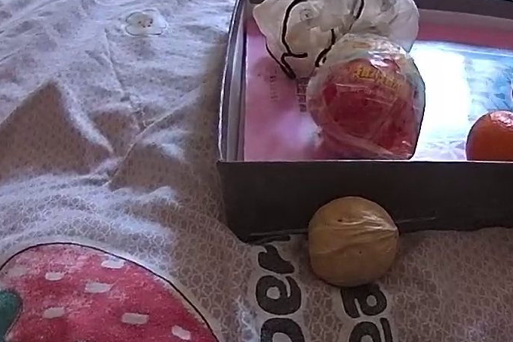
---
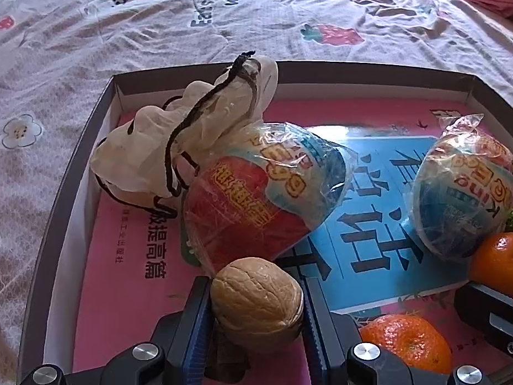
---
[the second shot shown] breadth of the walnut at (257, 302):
2.8 centimetres
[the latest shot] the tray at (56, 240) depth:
12.7 centimetres
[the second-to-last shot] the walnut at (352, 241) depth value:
16.0 centimetres
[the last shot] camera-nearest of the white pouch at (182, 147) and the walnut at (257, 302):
the walnut
